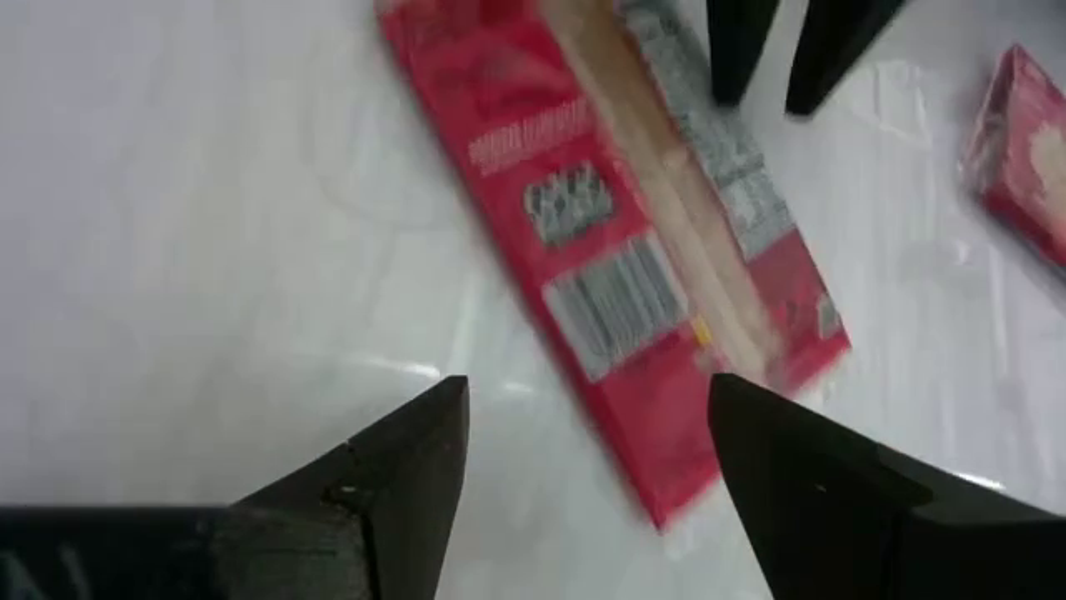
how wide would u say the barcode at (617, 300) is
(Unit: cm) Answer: 2.8 centimeters
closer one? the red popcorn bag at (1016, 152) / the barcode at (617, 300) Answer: the barcode
